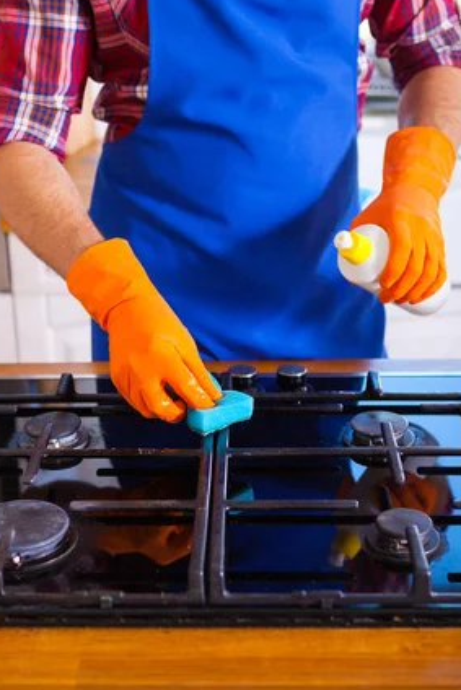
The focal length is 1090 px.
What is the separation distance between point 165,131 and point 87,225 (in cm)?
18

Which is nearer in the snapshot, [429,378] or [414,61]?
[429,378]

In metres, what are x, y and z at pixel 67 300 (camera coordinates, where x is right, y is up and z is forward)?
(-0.30, 0.08, 2.01)

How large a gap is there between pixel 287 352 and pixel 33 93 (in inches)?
16.2

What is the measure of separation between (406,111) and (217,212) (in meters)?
0.30

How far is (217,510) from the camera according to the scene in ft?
2.62

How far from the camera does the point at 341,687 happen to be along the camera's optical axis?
0.66m

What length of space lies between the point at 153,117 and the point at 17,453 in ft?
1.53

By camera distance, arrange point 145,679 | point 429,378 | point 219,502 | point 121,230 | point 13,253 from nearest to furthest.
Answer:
1. point 145,679
2. point 219,502
3. point 429,378
4. point 121,230
5. point 13,253

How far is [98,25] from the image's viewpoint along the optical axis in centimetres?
118

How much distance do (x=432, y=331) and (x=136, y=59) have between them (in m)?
1.04

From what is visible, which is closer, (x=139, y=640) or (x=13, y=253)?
(x=139, y=640)

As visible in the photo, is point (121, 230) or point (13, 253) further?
point (13, 253)

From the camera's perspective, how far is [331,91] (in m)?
1.24

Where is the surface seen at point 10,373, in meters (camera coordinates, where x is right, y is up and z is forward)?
(-0.23, -0.03, 1.14)

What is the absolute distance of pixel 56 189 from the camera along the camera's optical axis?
1.13 metres

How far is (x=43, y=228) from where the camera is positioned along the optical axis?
1.12 meters

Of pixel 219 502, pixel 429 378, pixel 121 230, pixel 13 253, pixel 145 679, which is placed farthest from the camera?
pixel 13 253

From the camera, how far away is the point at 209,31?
117 cm

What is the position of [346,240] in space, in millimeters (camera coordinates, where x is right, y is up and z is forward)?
(103, 94, 976)

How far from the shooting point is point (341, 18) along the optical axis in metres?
1.22

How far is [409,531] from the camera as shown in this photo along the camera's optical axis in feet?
2.47

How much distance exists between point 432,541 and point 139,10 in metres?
0.68
